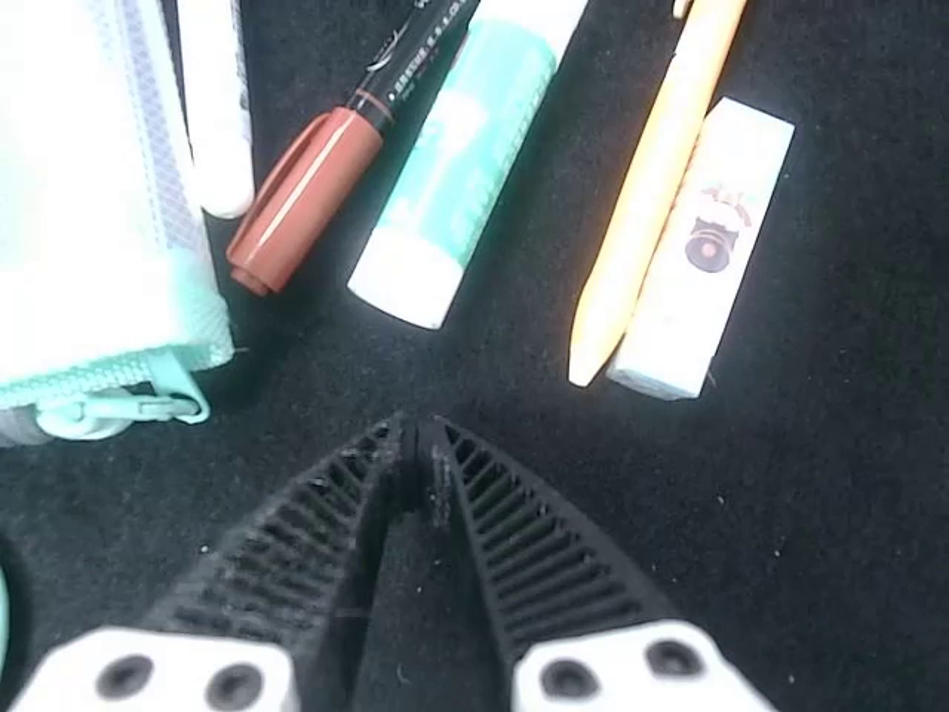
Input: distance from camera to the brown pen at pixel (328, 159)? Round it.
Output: 5 inches
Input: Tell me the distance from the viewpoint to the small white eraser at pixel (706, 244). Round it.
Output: 5 inches
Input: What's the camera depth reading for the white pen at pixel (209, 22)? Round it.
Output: 5 inches
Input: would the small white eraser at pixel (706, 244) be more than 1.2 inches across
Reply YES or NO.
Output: NO
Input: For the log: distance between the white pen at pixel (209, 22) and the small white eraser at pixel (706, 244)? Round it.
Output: 4 inches
